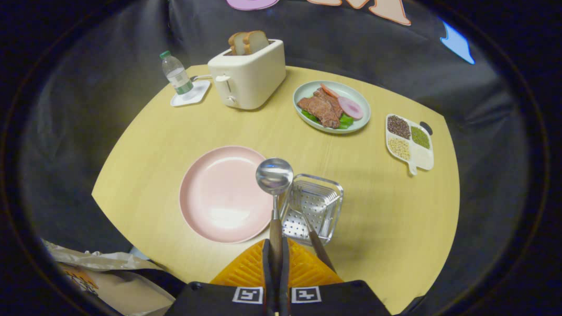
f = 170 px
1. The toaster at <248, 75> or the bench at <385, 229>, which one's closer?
bench
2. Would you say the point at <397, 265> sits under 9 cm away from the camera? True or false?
False
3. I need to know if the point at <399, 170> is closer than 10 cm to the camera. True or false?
False
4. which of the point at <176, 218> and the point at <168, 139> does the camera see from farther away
point at <168, 139>
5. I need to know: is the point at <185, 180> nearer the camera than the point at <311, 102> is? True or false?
True
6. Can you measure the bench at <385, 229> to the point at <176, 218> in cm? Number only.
44.8
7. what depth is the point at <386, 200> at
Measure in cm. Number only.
29.9
